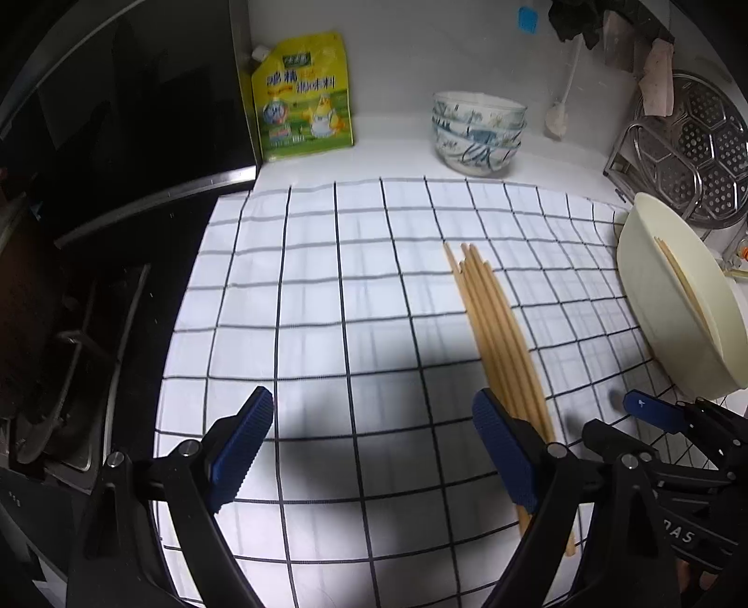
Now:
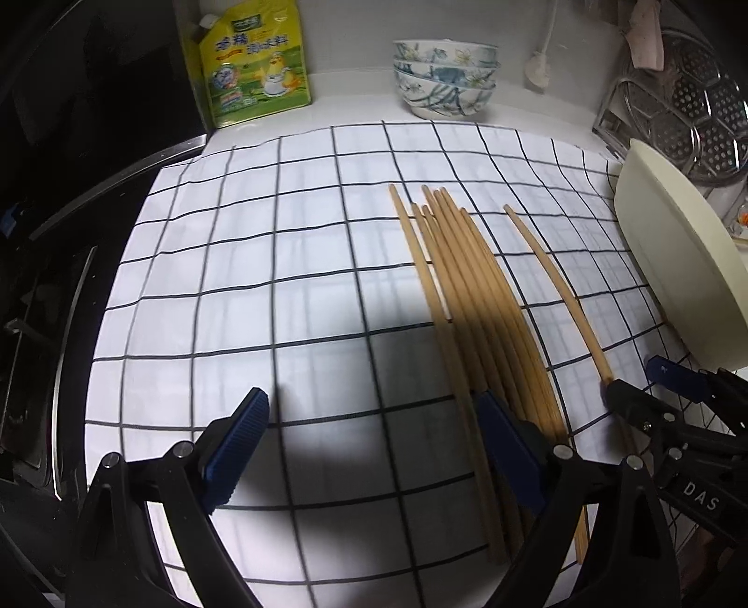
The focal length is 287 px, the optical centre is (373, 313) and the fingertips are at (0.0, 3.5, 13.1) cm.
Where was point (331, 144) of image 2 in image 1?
[381, 197]
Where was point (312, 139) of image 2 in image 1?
[364, 190]
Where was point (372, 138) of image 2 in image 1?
[416, 194]
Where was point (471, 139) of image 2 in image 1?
[498, 197]
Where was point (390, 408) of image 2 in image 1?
[437, 424]
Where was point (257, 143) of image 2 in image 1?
[313, 187]
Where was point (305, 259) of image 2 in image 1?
[369, 305]
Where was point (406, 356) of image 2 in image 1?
[449, 385]
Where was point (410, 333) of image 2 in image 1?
[452, 368]
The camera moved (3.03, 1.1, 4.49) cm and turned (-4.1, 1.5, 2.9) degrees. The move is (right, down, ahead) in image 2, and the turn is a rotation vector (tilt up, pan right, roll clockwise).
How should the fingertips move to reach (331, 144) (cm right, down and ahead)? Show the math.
In image 1: (381, 197)
Lens distortion: too large to triangulate
Estimated depth: about 21.0 cm
Right of the camera: about -3.6 cm
Down from the camera: about -14.3 cm
From the fingertips = (right, down, depth) - fingertips = (-3.6, -14.3, 21.0) - (0.0, 3.5, 13.1) = (-3.6, -17.8, 7.9) cm
If I closed now, would that point be between the fingertips? no
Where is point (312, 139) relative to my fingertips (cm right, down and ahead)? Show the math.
In image 1: (364, 190)
Lens distortion: too large to triangulate
Estimated depth: about 21.0 cm
Right of the camera: about -5.3 cm
Down from the camera: about -15.0 cm
From the fingertips = (right, down, depth) - fingertips = (-5.3, -15.0, 21.0) - (0.0, 3.5, 13.1) = (-5.3, -18.5, 7.9) cm
If I closed now, would that point be between the fingertips? no
